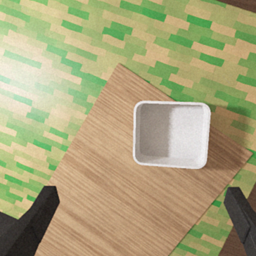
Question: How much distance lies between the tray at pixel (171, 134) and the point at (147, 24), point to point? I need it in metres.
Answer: 0.185

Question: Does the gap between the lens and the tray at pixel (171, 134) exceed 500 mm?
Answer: no

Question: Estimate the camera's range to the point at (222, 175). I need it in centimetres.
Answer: 32.6

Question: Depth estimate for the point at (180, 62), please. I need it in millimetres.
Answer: 319

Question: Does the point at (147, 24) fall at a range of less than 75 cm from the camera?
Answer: yes

